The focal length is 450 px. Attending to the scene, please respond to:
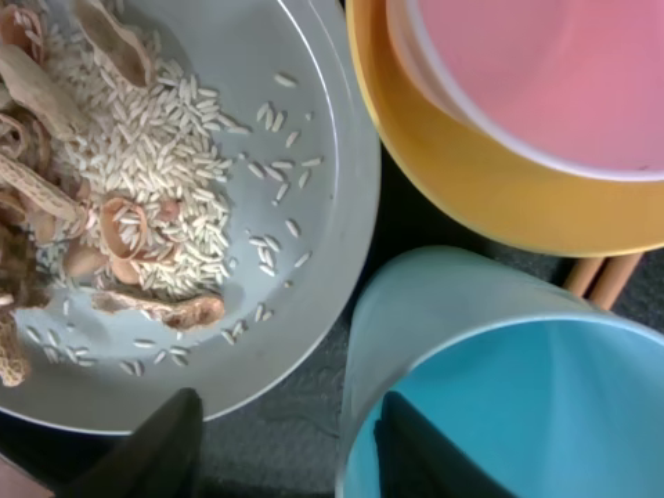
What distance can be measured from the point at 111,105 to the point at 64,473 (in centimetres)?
14.7

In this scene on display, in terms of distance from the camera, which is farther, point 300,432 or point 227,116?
point 300,432

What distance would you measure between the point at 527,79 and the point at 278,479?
181 mm

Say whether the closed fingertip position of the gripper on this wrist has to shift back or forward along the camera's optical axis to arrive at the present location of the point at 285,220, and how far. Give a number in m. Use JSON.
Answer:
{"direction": "forward", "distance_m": 0.062}

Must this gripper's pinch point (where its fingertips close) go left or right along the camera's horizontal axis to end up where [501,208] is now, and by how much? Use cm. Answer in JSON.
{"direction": "right", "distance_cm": 5.3}

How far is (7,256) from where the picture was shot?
0.445 ft

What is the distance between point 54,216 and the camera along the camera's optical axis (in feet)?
0.468

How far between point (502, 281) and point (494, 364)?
0.231ft

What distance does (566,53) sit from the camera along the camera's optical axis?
14.5 cm

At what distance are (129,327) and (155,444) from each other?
0.110 m

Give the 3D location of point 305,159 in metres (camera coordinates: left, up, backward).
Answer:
(0.009, 0.030, -0.150)

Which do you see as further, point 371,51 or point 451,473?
point 371,51

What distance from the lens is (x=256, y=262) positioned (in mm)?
160

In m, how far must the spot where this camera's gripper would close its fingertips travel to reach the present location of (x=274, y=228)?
0.076

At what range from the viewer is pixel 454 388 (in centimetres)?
17.7

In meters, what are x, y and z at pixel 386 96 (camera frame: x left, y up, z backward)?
(-0.014, 0.039, -0.116)

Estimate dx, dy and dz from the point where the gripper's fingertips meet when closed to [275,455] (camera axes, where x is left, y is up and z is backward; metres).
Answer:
(0.014, -0.054, -0.096)

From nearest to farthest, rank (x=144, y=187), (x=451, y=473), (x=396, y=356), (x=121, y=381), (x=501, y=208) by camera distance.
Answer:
(x=451, y=473) < (x=396, y=356) < (x=501, y=208) < (x=144, y=187) < (x=121, y=381)

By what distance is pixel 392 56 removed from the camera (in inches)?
4.66

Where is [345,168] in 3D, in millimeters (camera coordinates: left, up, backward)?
(-4, 26, -145)

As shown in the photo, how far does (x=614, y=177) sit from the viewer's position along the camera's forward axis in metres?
0.072

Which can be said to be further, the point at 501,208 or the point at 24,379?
the point at 24,379

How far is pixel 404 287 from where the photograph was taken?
0.128 m

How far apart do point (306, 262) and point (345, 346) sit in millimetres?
40

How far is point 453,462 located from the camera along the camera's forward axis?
2.58 inches

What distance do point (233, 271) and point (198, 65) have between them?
2.77 inches

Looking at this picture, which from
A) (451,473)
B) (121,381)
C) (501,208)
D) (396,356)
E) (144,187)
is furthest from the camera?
(121,381)
